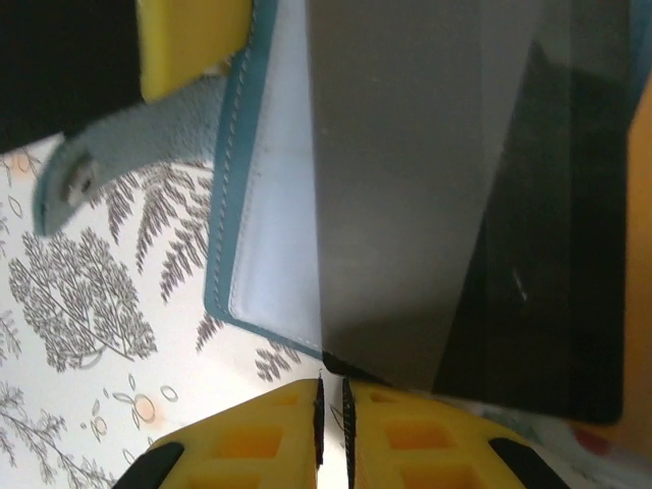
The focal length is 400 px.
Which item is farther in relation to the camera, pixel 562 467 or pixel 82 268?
pixel 82 268

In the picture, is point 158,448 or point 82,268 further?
point 82,268

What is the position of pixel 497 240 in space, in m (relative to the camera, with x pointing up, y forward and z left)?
(0.001, 0.067, -0.028)

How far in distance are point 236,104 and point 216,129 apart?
0.034 feet

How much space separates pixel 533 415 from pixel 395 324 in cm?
2.9

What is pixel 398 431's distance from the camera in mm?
70

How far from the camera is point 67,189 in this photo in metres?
0.07

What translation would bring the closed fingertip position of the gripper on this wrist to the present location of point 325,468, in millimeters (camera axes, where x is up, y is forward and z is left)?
(-23, 9, 2)

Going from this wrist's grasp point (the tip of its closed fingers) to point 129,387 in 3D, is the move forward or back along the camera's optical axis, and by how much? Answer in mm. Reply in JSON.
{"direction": "forward", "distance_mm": 38}

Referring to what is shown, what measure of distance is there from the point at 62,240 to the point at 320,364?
10.2cm

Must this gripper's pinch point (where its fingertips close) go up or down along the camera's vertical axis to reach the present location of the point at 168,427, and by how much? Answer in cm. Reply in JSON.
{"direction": "down", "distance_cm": 2.3}

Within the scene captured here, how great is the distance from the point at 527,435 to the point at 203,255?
0.09m

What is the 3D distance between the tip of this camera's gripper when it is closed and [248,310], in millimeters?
32

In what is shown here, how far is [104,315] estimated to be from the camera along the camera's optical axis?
0.13 meters

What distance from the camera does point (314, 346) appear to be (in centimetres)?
9.9

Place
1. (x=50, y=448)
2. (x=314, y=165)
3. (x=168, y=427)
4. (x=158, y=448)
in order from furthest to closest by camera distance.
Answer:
(x=50, y=448), (x=168, y=427), (x=314, y=165), (x=158, y=448)

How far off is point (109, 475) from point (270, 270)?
0.353ft

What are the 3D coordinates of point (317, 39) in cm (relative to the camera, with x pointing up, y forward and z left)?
(4.2, 8.0, 0.2)

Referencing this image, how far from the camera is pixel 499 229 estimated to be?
6.6 centimetres

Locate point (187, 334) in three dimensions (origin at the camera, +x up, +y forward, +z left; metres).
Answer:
(-0.027, 0.117, 0.042)

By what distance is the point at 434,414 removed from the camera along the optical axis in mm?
71

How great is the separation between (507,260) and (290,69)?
60 millimetres

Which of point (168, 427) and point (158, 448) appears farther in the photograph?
point (168, 427)

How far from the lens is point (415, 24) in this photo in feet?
0.23

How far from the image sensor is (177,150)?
0.345ft

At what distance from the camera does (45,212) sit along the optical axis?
0.215 ft

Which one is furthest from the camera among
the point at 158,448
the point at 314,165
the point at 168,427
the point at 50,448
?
the point at 50,448
